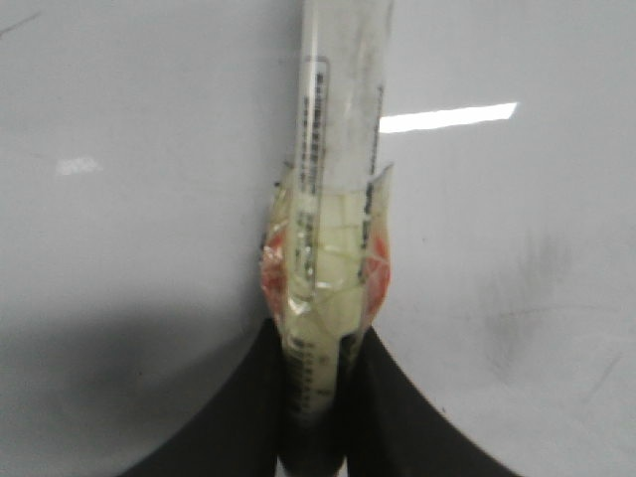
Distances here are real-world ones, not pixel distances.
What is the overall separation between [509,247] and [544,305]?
19mm

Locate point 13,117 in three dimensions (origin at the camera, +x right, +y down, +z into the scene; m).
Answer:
(-0.071, -0.023, 0.114)

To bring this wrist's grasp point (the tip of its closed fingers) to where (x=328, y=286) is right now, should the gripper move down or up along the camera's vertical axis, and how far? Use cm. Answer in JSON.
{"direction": "up", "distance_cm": 2.0}

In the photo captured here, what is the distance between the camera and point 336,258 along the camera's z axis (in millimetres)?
93

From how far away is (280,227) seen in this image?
0.104 meters

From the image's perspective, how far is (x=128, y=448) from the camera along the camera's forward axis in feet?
0.464

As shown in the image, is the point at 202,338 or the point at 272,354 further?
the point at 202,338

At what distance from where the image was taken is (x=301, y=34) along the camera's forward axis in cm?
11.0

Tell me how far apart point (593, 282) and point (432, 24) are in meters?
0.077

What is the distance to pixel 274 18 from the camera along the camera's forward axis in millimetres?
109

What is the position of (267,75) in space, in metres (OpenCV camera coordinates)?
(-0.012, -0.033, 0.112)

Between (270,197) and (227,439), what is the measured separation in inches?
2.49

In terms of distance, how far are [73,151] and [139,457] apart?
3.48 inches

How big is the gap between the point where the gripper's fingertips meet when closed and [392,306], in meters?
0.025

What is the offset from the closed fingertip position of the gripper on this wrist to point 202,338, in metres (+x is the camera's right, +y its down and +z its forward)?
(-0.031, -0.001, 0.015)

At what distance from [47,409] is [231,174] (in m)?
0.086

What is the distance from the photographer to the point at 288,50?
0.363ft

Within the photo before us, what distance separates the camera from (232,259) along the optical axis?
125 millimetres

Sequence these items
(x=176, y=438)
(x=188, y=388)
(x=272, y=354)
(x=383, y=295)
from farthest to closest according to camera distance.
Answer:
(x=188, y=388), (x=383, y=295), (x=272, y=354), (x=176, y=438)

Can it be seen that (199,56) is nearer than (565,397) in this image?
Yes

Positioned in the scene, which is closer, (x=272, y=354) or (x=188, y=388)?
(x=272, y=354)

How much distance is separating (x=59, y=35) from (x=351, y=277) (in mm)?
83

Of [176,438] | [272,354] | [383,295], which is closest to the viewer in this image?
[176,438]

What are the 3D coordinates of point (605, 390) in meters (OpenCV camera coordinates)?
(0.079, 0.047, 0.137)

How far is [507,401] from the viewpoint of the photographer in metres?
0.138

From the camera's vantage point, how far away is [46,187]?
119mm

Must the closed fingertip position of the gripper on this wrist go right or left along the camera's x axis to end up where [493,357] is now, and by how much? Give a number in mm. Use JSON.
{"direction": "right", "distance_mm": 48}
